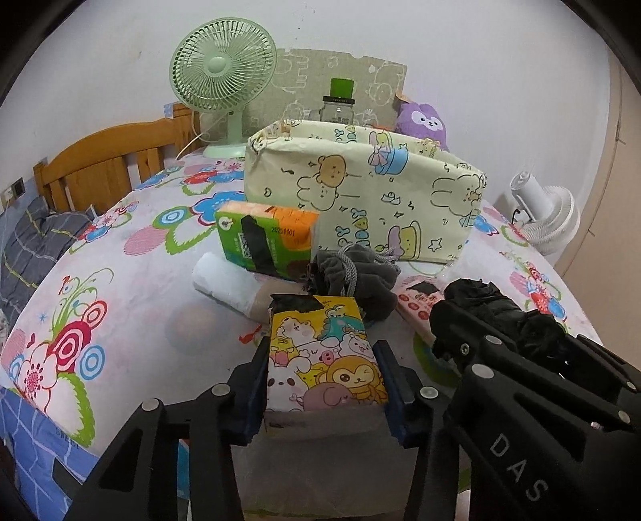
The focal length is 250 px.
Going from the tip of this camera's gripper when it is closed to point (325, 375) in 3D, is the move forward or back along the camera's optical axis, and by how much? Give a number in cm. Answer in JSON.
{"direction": "back", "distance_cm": 3.9}

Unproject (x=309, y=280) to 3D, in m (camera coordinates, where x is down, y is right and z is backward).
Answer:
(0.000, -0.009, -0.153)

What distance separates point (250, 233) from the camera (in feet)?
0.53

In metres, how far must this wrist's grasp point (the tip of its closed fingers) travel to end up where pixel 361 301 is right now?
0.04

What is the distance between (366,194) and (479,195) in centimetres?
10.1

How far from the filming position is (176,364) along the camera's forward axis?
0.408 ft

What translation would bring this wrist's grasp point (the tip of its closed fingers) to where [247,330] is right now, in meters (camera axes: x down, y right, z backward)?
(-0.002, -0.048, -0.020)

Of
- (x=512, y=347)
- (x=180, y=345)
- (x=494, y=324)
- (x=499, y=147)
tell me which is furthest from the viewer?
(x=499, y=147)

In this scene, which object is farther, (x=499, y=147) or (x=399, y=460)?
(x=499, y=147)

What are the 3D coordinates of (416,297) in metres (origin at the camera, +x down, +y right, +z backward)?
(0.013, 0.070, -0.175)

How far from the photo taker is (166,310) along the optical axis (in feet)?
0.50

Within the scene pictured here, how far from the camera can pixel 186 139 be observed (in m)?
0.53

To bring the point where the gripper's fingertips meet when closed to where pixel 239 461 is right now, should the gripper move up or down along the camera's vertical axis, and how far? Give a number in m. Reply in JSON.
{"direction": "down", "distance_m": 0.053}

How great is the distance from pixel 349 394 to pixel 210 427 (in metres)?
0.05

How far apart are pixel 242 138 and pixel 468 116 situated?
0.65 metres

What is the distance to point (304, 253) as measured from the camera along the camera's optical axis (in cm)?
16.2

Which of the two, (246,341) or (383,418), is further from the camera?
(246,341)

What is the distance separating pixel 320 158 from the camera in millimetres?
150

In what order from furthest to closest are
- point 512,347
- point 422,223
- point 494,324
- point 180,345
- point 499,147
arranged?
point 499,147 > point 422,223 > point 180,345 > point 494,324 > point 512,347

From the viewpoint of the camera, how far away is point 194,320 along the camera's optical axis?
151mm

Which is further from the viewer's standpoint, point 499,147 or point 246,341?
point 499,147

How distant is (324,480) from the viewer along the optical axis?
0.09 metres

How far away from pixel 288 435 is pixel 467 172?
0.21 metres

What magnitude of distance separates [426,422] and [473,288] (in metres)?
0.08

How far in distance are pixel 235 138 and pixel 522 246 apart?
61.8 centimetres

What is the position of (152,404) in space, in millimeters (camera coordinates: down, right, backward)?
(42, -58, -61)

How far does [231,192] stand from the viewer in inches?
12.19
